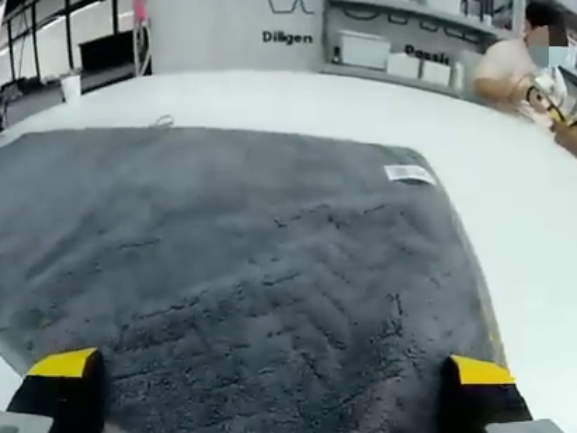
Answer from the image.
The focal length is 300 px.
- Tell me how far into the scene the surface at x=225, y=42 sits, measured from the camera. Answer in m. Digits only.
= 2.469
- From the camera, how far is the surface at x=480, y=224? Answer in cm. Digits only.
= 21.0
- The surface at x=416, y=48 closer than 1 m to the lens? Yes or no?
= no
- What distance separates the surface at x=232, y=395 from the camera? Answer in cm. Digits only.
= 9.7
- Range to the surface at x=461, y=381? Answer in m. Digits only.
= 0.079
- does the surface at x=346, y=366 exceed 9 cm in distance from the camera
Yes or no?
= yes
